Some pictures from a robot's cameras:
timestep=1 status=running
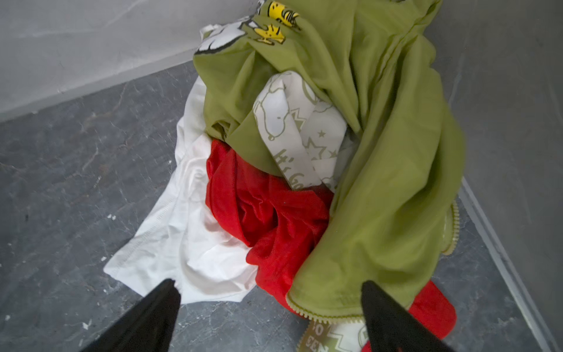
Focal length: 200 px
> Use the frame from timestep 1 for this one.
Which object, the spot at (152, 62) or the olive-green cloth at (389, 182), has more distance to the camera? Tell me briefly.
That would be the spot at (152, 62).
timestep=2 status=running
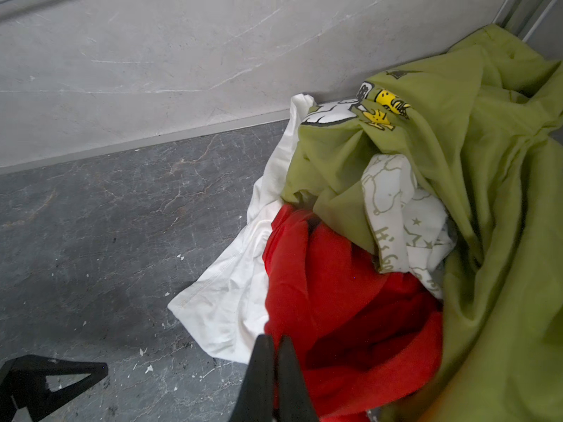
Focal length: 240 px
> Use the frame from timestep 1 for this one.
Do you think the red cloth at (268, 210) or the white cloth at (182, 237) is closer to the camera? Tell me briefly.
That would be the red cloth.
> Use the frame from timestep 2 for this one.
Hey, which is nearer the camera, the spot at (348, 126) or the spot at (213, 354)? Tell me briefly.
Closer: the spot at (348, 126)
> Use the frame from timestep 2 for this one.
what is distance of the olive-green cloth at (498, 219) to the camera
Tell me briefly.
It's 20.3 cm away.
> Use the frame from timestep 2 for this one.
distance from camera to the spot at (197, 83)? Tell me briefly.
Maybe 38.5 cm.
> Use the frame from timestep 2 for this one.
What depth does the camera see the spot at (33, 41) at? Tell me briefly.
The depth is 31.0 cm.
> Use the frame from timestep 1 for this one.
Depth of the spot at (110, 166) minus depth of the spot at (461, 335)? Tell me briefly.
By about 7.7 cm.
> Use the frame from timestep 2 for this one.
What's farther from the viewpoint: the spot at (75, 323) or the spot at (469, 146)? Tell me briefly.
The spot at (75, 323) is further.
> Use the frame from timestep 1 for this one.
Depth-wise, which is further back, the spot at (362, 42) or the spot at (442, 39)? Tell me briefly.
I think the spot at (442, 39).
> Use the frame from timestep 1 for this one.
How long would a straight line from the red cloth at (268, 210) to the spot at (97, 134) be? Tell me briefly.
Close to 31.5 cm.
